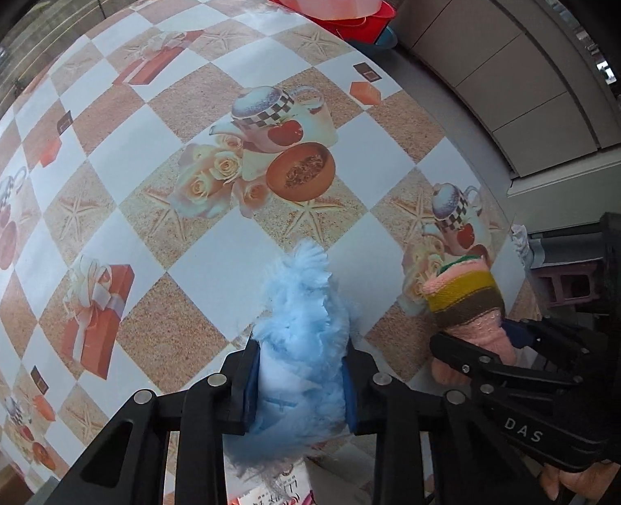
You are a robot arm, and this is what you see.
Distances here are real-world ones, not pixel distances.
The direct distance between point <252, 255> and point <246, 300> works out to 0.031 m.
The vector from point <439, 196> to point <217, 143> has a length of 0.192 m.
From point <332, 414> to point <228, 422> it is 0.038 m.
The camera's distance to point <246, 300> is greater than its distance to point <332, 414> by 0.084 m.
